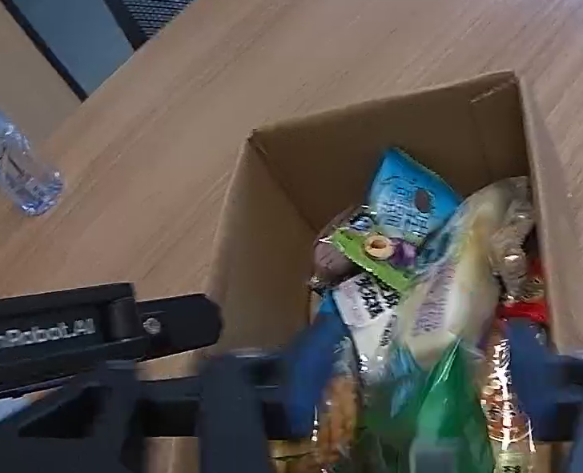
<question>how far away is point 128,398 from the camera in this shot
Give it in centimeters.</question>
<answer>Maybe 8.6 centimeters.</answer>
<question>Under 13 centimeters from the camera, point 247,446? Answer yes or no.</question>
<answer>yes</answer>
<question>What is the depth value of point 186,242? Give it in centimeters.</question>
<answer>I'd say 46.3 centimeters.</answer>
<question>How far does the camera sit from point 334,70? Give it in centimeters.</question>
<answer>I'd say 50.2 centimeters.</answer>
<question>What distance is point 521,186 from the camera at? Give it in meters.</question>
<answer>0.299 meters or so.</answer>
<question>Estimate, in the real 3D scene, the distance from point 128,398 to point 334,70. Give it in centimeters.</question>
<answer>Roughly 45.2 centimeters in a straight line.</answer>
